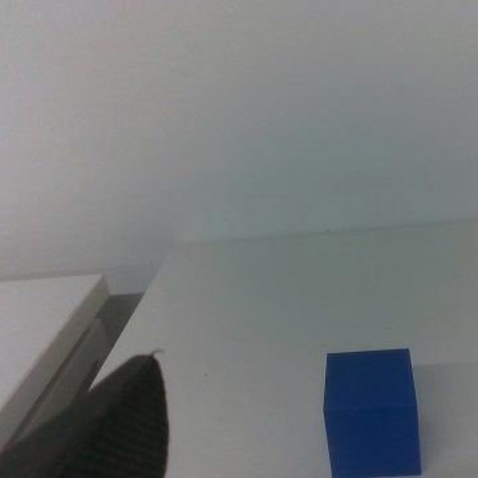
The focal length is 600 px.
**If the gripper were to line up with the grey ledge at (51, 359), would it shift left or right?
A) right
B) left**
B

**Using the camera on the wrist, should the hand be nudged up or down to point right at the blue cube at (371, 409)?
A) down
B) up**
A

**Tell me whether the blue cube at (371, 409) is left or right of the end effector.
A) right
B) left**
A

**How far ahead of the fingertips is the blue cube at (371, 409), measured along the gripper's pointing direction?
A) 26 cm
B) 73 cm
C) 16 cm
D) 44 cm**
C

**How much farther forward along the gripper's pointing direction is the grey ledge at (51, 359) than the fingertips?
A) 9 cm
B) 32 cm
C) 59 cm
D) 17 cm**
B

